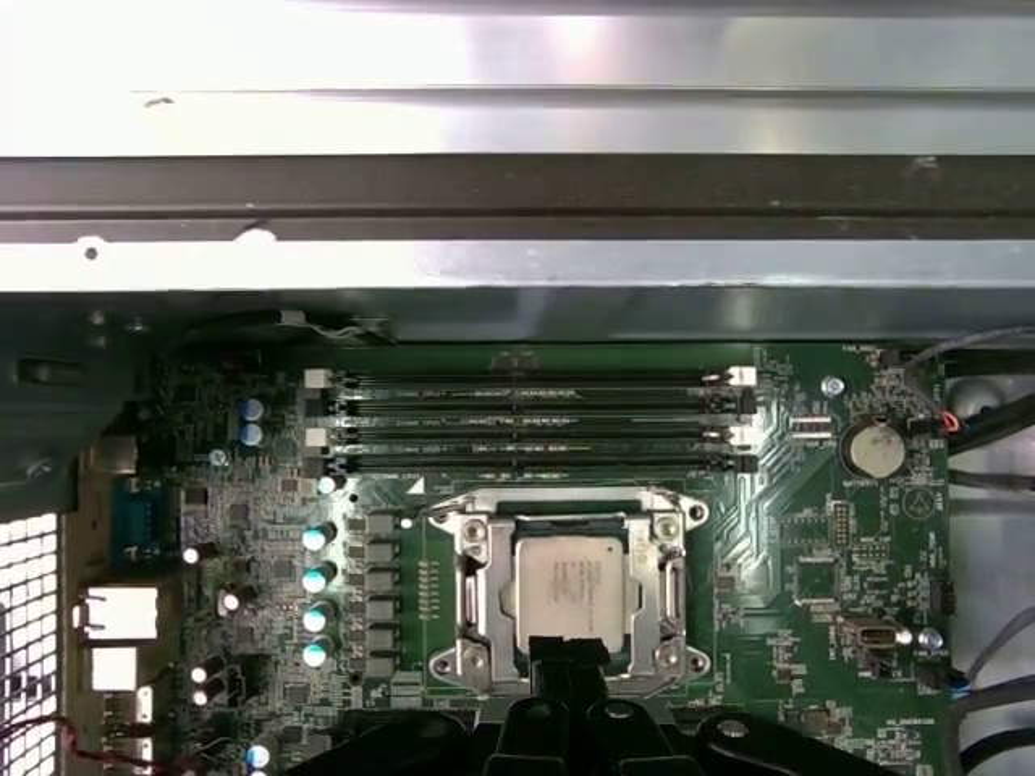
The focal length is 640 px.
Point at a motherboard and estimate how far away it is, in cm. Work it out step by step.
Pixel: (393, 513)
Endpoints: (125, 557), (946, 559)
Size in the image = √((946 - 125)² + (559 - 557)²) = 821 px
Physical size ≈ 30.3 cm
Distance from the camera = focal length × physical size / size in the image = 640 × 30.3 / 821 = 23.6 cm
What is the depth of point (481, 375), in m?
0.236
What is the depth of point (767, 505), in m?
0.237
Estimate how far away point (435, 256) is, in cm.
8.9
